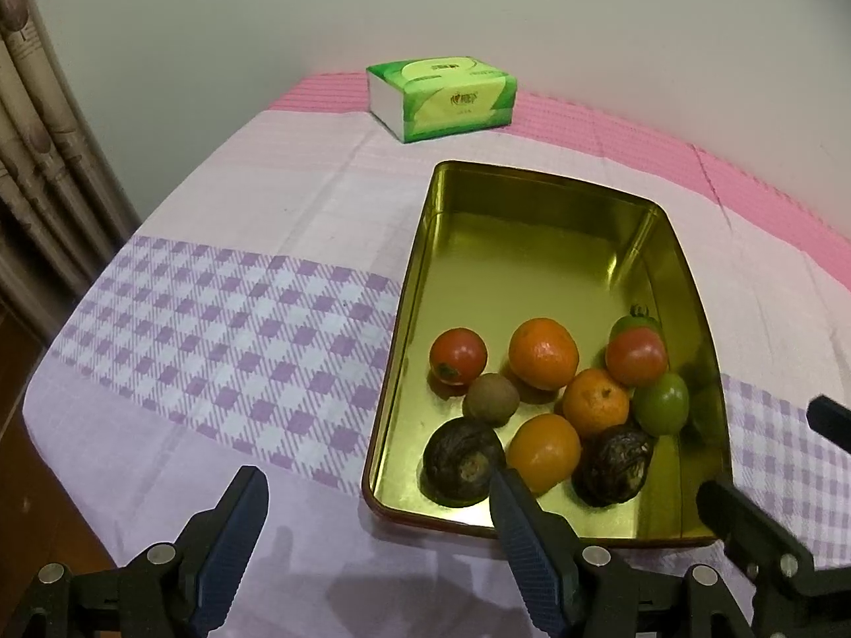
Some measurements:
Width across the red tomato @ 457,351, please.
3.0 cm

Not the pixel distance, the real one: how far is the orange @ 545,447 from the red tomato @ 457,351?
6.4 cm

Which object, the orange @ 545,447 or the gold tray, has more distance to the camera?
the gold tray

